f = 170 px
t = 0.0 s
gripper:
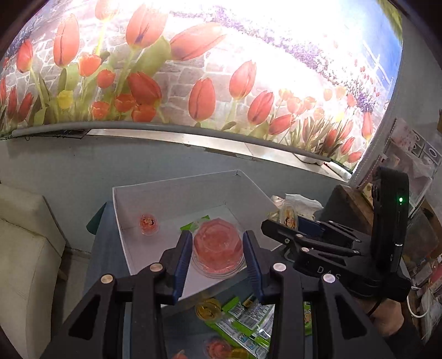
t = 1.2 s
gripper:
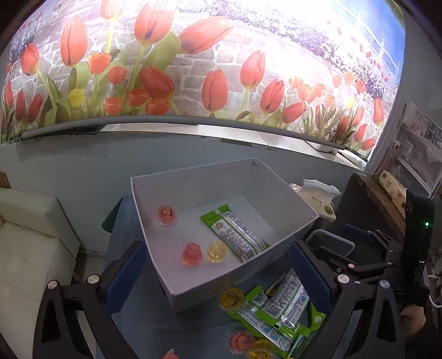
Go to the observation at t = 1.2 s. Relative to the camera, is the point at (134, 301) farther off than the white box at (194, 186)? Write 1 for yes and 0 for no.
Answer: 0
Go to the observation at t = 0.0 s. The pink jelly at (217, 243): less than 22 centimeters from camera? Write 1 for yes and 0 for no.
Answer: 1
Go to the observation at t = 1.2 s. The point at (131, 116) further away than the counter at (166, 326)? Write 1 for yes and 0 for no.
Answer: 1
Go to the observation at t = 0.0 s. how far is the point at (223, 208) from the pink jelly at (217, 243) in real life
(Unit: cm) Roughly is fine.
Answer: ~34 centimeters
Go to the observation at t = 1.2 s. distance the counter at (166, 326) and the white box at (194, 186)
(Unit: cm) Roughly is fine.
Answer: ~27 centimeters
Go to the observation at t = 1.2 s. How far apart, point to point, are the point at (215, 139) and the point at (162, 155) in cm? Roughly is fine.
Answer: ~15 centimeters
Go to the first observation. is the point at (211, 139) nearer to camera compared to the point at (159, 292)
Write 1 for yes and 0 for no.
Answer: 0
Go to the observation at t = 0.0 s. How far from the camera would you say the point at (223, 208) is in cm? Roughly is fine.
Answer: ~46 centimeters
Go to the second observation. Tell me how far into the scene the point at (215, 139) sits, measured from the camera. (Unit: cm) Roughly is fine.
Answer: ~45 centimeters
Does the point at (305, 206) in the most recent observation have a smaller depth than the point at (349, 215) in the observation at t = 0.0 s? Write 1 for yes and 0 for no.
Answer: 1
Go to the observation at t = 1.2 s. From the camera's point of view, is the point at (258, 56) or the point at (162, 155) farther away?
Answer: The point at (162, 155)
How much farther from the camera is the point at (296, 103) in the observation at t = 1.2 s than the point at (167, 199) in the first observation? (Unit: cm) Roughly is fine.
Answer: 7 centimeters
